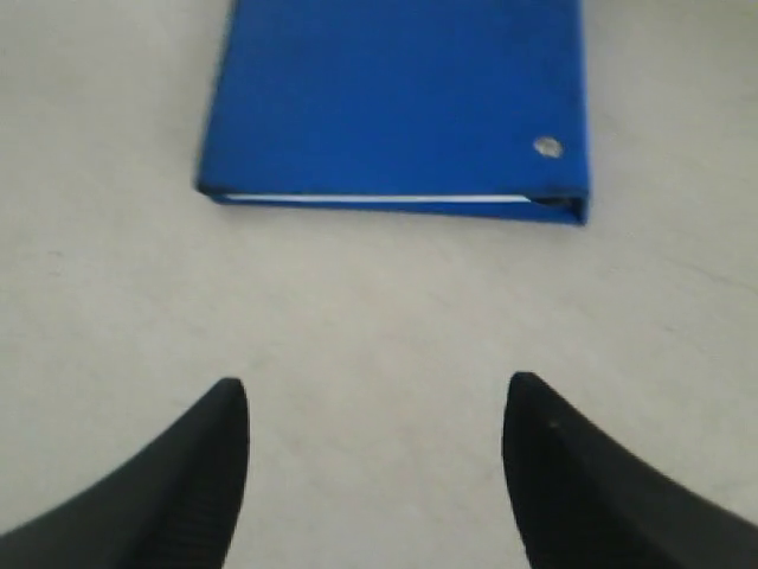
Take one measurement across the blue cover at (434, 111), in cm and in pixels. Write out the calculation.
Actual span ≈ 14.7 cm
Edges: (211, 111), (584, 111)
Span in pixels = 584 - 211 = 373 px
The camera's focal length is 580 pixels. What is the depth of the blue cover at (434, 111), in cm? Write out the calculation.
Distance = focal length * actual span / span in pixels = 580 * 14.7 / 373 = 22.9 cm
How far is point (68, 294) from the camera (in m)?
0.237
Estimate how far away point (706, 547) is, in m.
0.063
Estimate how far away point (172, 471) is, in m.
0.082
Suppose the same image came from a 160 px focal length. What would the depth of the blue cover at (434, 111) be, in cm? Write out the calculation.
Distance = focal length * actual span / span in pixels = 160 * 14.7 / 373 = 6.3 cm
